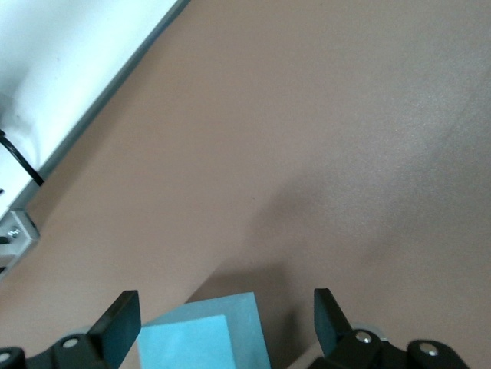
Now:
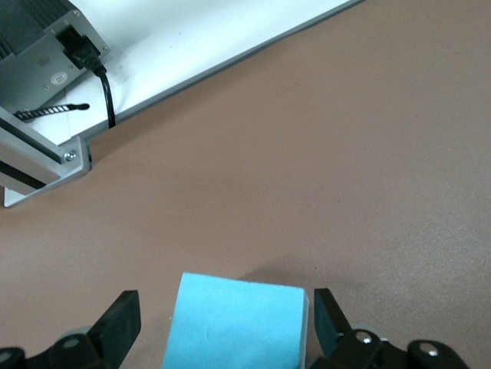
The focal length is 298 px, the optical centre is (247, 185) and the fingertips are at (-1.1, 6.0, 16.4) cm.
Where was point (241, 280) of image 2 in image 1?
[199, 298]
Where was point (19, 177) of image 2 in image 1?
out of view
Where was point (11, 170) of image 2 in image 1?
out of view
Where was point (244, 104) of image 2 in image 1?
[146, 124]
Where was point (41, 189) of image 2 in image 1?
[4, 272]
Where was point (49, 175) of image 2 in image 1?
[4, 259]
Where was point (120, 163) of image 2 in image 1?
[62, 221]
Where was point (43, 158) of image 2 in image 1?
out of view
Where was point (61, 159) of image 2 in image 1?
[8, 238]
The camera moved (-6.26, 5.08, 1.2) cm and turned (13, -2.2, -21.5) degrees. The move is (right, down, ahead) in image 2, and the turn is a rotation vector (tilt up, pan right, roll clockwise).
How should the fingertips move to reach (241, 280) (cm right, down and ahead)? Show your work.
In image 1: (199, 298)
Lens distortion: small
Corrected for the turn = (199, 298) rotated by (-13, 2.2, 21.5) degrees = (150, 353)
Parallax in x = 150 − 241 = -91 px
Pixels from centre = 150 − 247 = -97 px
Depth = (focal length × move right − pixels from centre × move ahead) ÷ parallax = (298 × (-6.26) − (-97) × 1.2) ÷ (-91) = (-1865.48 − (-116.4)) ÷ (-91) = -1749.08 ÷ (-91) = 19.2 cm
Right of the camera = (x − centre x) × depth ÷ focal length = (241 − 247) × 19.2 ÷ 298 = -0.4 cm
Down from the camera = (y − centre y) × depth ÷ focal length = (280 − 185) × 19.2 ÷ 298 = 6.1 cm
From the fingertips = (right, down, depth) − fingertips = (-0.4, 6.1, 19.2) − (-1.1, 6.0, 16.4) = (0.7, 0.1, 2.8) cm
Would closing now pinch that exact spot? no
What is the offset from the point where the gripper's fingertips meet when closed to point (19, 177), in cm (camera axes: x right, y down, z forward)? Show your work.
In image 1: out of view, so can't triangulate
Depth ≈ 24.3 cm
Right of the camera ≈ -18.8 cm
Down from the camera ≈ -0.6 cm
From the fingertips = (right, down, depth) − fingertips = (-18.8, -0.6, 24.3) − (-1.1, 6.0, 16.4) = (-17.7, -6.6, 7.9) cm
Would closing now pinch that exact spot? no
